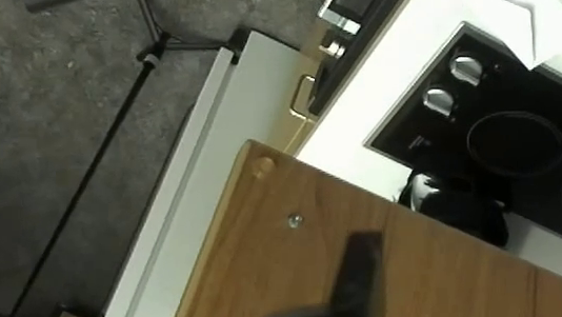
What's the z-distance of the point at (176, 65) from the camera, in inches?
103.5 inches
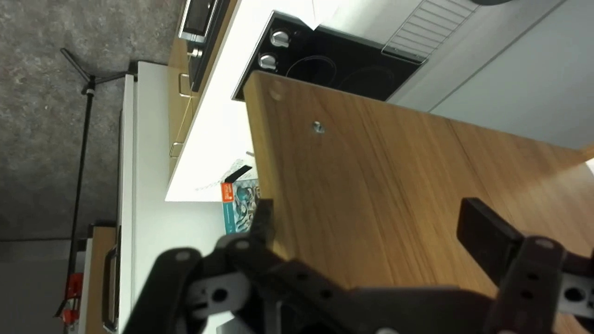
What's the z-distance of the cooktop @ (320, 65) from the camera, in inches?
35.9 inches
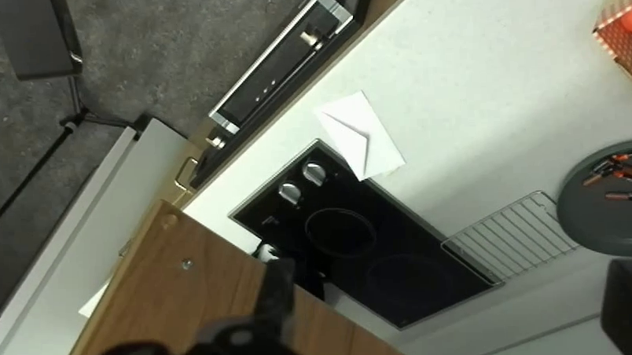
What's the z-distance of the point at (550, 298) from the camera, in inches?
43.7 inches
